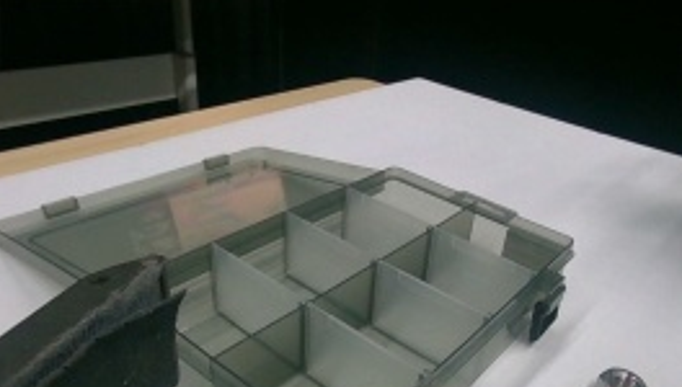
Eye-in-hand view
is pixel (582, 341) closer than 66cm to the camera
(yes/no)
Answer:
yes
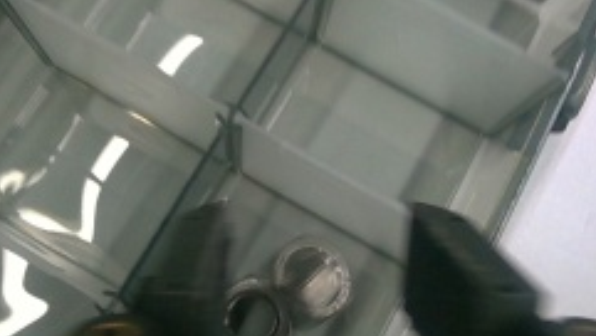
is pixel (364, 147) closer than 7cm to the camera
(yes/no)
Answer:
no
